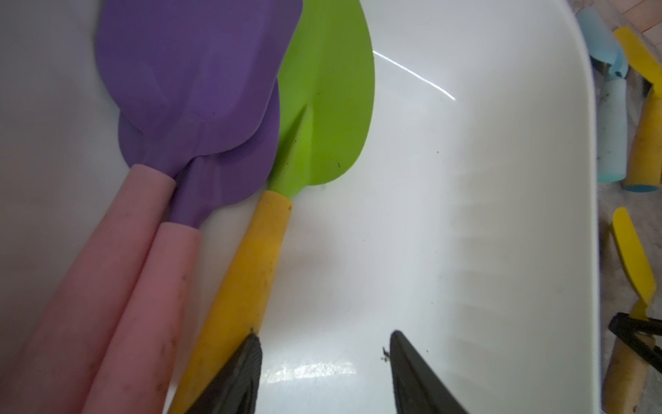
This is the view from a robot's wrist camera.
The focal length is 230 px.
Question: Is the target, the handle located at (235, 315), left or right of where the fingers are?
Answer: I'm going with left.

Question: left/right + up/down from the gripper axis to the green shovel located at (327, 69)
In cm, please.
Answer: You'd move 0.1 cm to the right and 9.4 cm up.

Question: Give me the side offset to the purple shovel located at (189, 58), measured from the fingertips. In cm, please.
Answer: Maybe 6.2 cm to the left.

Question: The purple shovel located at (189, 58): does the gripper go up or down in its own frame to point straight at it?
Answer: It's up in the gripper's frame.

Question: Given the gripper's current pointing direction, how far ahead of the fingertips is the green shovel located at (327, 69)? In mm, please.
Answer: Roughly 55 mm ahead of the tips.

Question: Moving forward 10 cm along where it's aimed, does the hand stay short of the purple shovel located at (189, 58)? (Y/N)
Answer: N.

